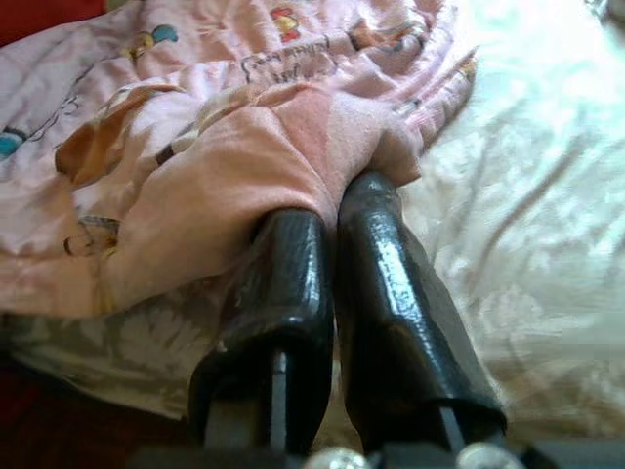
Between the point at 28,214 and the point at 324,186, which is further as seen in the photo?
the point at 28,214

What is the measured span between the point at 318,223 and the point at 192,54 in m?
0.68

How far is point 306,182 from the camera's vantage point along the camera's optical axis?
0.251 feet

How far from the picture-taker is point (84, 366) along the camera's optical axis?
0.53 m

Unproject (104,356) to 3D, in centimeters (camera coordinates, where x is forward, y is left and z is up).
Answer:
(49.8, 26.1, -15.7)

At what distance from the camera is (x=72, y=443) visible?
81.1cm

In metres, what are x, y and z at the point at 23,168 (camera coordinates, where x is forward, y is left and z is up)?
(0.491, 0.359, 0.081)

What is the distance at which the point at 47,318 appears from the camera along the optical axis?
1.497 feet

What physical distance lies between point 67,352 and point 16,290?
11.7cm

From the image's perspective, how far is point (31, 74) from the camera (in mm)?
627

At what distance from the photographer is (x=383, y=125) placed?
0.10m

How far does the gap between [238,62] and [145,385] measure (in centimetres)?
49.1

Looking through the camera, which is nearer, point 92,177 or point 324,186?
point 324,186

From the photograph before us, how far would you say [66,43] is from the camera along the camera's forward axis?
714mm

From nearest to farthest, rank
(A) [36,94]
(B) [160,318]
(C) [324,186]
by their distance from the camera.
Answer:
(C) [324,186], (B) [160,318], (A) [36,94]

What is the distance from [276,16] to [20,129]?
42.6 cm

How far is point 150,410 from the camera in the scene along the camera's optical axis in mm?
594
